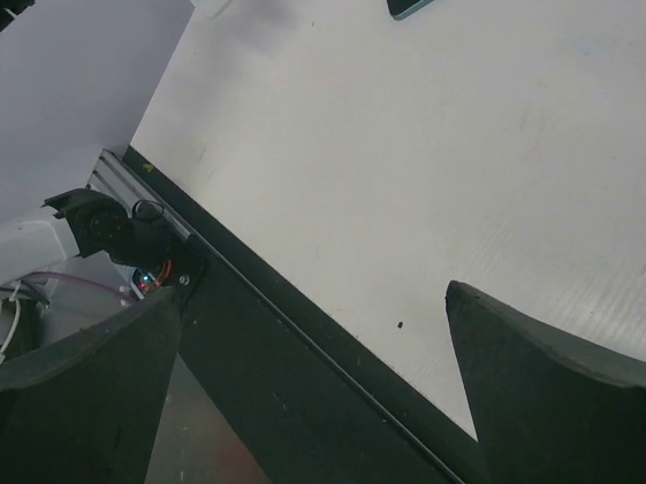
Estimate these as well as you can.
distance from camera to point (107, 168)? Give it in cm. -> Roughly 79.4 cm from the viewpoint.
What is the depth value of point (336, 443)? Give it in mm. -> That's 403 mm.
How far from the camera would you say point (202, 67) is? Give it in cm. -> 68.0 cm or so.
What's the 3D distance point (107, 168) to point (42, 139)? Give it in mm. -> 110 mm or so.
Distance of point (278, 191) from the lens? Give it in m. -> It's 0.522 m away.
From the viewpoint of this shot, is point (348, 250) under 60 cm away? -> yes
